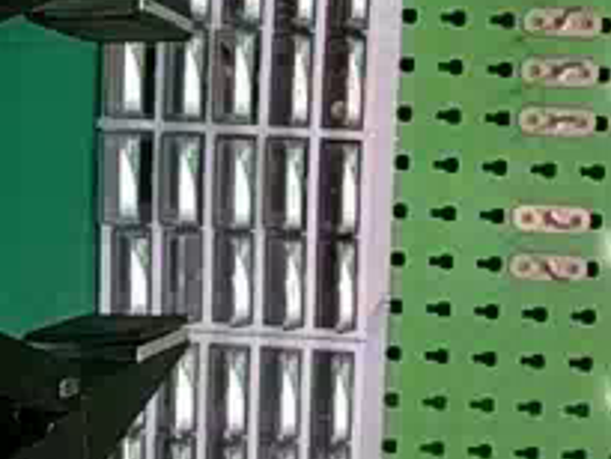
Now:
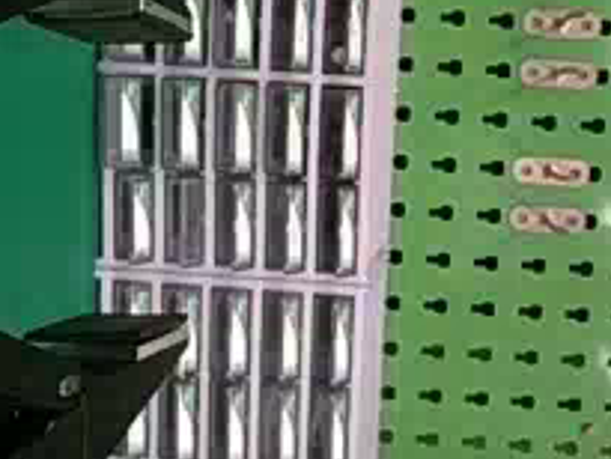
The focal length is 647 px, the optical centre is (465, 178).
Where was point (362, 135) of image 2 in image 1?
[361, 189]
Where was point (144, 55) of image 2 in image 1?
[143, 111]
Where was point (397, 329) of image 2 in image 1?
[397, 379]
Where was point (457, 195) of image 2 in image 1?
[457, 243]
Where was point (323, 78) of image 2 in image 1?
[322, 133]
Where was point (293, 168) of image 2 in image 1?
[292, 222]
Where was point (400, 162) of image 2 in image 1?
[400, 211]
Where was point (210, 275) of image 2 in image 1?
[207, 332]
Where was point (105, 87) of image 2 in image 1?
[105, 144]
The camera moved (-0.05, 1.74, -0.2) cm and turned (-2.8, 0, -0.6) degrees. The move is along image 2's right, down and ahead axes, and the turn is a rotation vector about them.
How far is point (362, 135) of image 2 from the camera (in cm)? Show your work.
Same point in image 1: (361, 189)
Lens distortion: small
Without the rotation = (361, 189) rotated by (2.8, 0, 0.6) degrees = (361, 156)
Shift in y = 156 − 135 = 21 px
Pixels from centre = 156 − 178 = -22 px
Depth = (focal length × move down − pixels from centre × move ahead) / shift = (647 × 1.74 − (-22) × (-0.2)) / 21 = (1125.78 − 4.4) / 21 = 1121.38 / 21 = 53.4 cm
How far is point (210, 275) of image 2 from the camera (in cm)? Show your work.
Same point in image 1: (207, 332)
Lens distortion: small
Without the rotation = (207, 332) rotated by (2.8, 0, 0.6) degrees = (208, 296)
Shift in y = 296 − 275 = 21 px
Pixels from centre = 296 − 178 = 118 px
Depth = (focal length × move down − pixels from centre × move ahead) / shift = (647 × 1.74 − 118 × (-0.2)) / 21 = (1125.78 − (-23.6)) / 21 = 1149.38 / 21 = 54.7 cm
